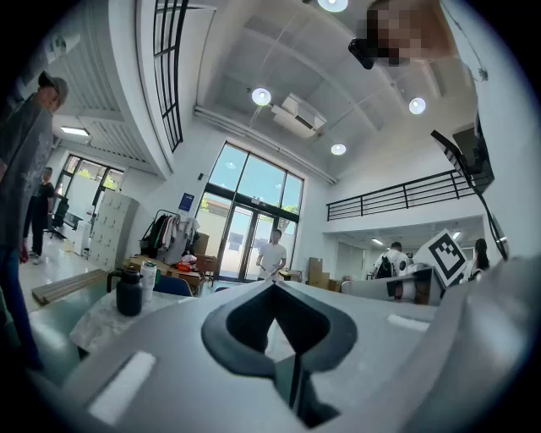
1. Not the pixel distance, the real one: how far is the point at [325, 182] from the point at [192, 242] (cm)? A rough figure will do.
545 centimetres
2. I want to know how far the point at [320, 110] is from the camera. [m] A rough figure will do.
3.32 metres
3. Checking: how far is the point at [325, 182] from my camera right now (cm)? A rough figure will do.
536 centimetres
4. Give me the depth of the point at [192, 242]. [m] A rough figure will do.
2.59 metres
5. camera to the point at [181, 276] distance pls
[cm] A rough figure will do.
166 centimetres
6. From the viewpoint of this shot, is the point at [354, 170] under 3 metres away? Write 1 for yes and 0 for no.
0
